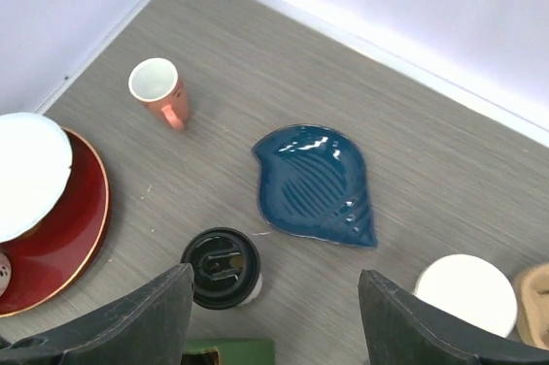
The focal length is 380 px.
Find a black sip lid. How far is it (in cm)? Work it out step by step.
Position in the image: (223, 256)
Edge pixels: (210, 229), (236, 306)
Apparent size = sqrt((236 - 210)**2 + (306 - 229)**2) = 81 px
True size ~ 8.7 cm
Depth = focal length * true size / apparent size = 380 * 8.7 / 81 = 40.8 cm
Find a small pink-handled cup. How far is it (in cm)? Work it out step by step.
Position in the image: (155, 82)
Edge pixels: (148, 110), (178, 77)
Apparent size = sqrt((178 - 148)**2 + (110 - 77)**2) = 45 px
True size ~ 6.1 cm
Depth = focal length * true size / apparent size = 380 * 6.1 / 45 = 51.5 cm
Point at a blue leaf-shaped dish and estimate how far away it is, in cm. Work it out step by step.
Position in the image: (313, 188)
Edge pixels: (258, 195), (366, 182)
Apparent size = sqrt((366 - 258)**2 + (195 - 182)**2) = 109 px
True size ~ 14.6 cm
Depth = focal length * true size / apparent size = 380 * 14.6 / 109 = 50.9 cm
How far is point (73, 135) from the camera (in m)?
0.577
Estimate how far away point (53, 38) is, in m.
0.641
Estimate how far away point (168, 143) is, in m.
0.587
